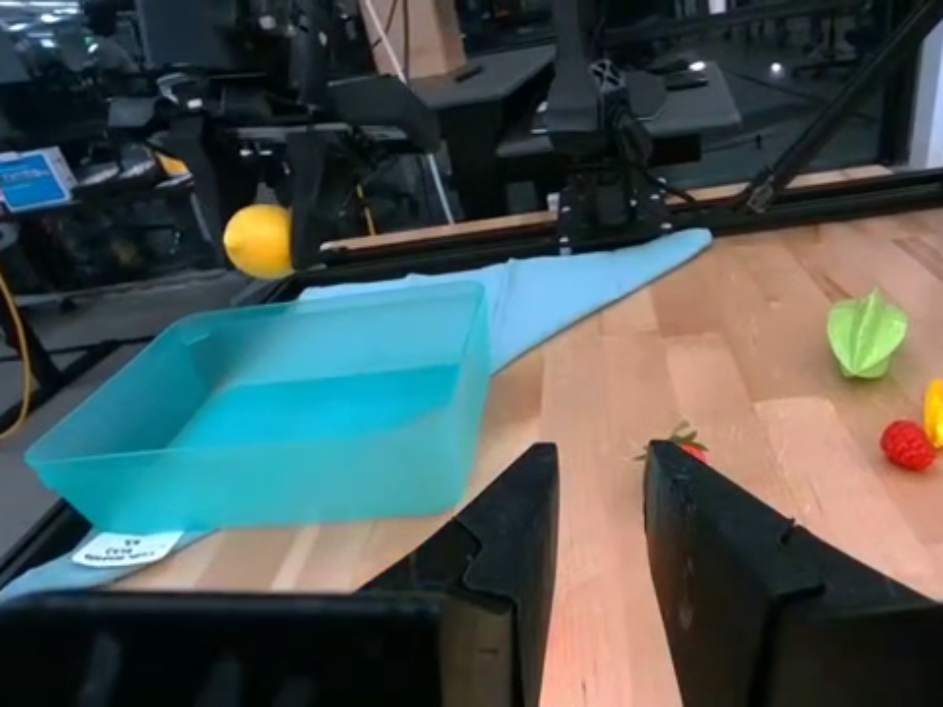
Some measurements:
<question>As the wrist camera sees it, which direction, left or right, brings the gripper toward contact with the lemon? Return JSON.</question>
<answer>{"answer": "left"}</answer>
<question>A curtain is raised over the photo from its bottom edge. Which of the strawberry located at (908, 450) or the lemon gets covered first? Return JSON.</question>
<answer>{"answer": "the strawberry"}</answer>
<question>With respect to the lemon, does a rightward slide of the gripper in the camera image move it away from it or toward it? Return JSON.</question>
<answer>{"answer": "away from it"}</answer>
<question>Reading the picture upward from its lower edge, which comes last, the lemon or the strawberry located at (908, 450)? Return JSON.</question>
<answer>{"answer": "the lemon"}</answer>
